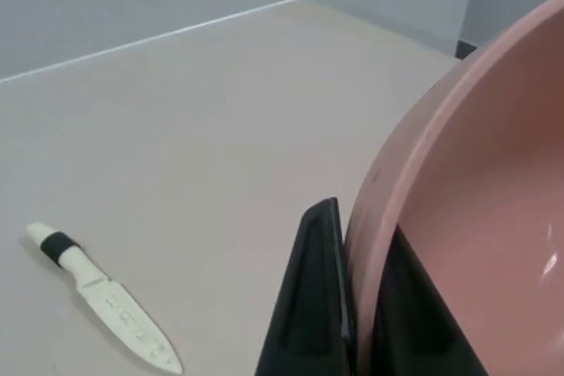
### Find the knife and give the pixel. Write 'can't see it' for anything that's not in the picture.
(108, 302)

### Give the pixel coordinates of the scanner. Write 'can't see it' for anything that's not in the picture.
can't see it

